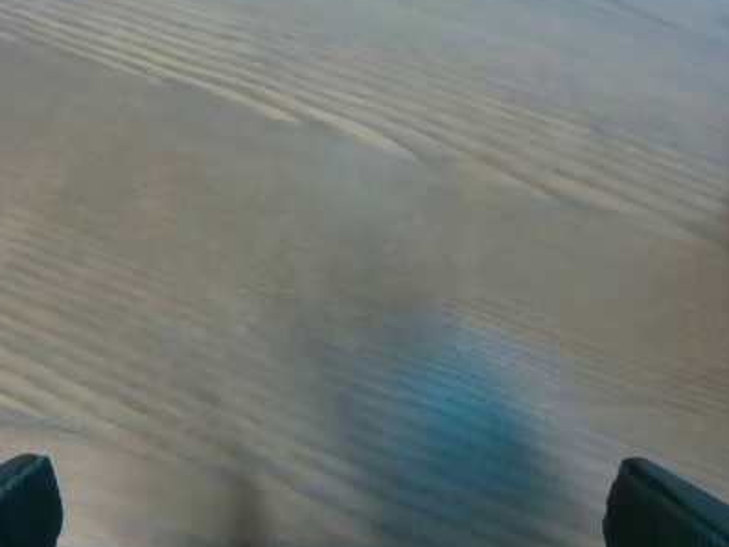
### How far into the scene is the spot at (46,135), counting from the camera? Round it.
27 centimeters

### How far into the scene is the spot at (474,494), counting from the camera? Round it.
21 centimeters

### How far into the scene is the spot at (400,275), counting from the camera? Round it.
26 centimeters

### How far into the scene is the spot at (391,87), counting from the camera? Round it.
34 centimeters

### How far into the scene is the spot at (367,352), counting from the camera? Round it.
23 centimeters

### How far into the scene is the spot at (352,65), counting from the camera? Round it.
35 centimeters

